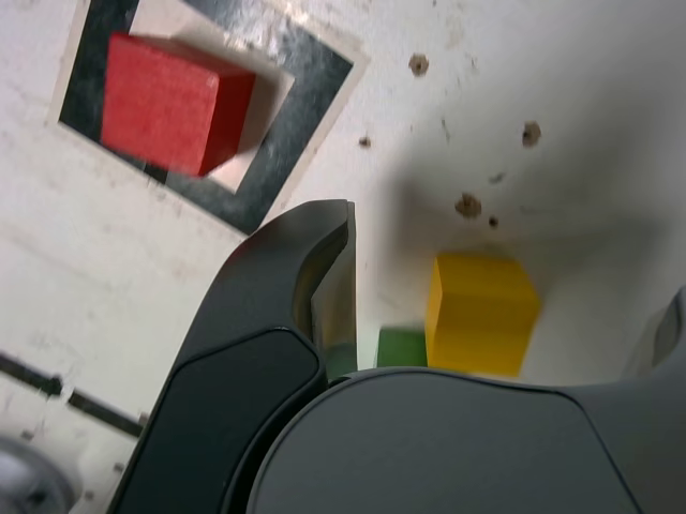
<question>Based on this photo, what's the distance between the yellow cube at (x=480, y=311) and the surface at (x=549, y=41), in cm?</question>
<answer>11.0</answer>
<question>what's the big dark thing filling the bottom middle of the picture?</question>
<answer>it's a gripper with dark grey and black parts.</answer>
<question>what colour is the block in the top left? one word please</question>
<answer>red</answer>
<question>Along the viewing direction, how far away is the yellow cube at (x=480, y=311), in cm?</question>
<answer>17.6</answer>
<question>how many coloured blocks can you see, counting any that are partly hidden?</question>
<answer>there are three coloured blocks.</answer>
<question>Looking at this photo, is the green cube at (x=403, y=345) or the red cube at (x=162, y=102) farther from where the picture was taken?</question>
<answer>green cube</answer>
